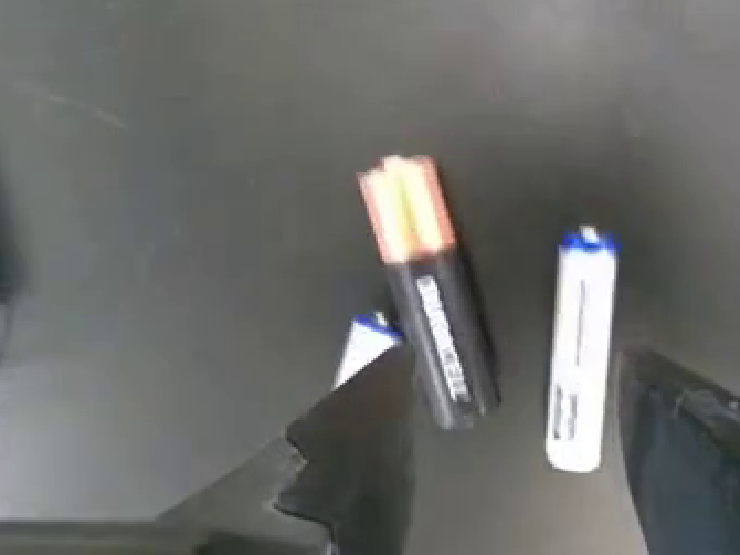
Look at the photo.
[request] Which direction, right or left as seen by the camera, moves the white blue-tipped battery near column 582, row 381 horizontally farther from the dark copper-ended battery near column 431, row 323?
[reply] right
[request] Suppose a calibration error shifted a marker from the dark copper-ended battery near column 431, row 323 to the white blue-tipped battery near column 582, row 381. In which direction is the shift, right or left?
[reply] right
